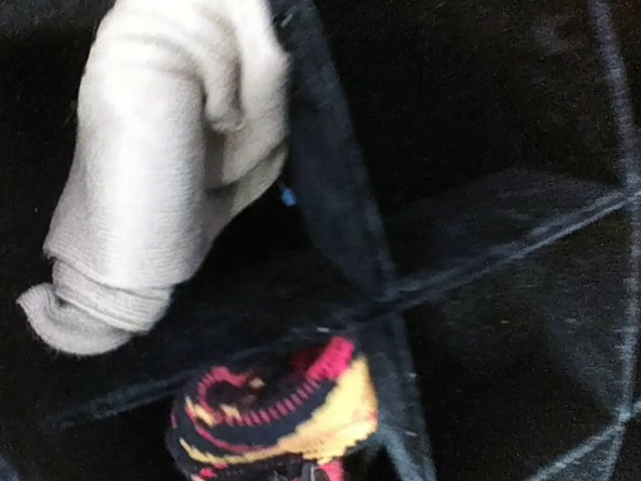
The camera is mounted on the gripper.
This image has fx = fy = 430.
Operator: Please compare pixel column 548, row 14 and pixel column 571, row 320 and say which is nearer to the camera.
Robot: Pixel column 548, row 14
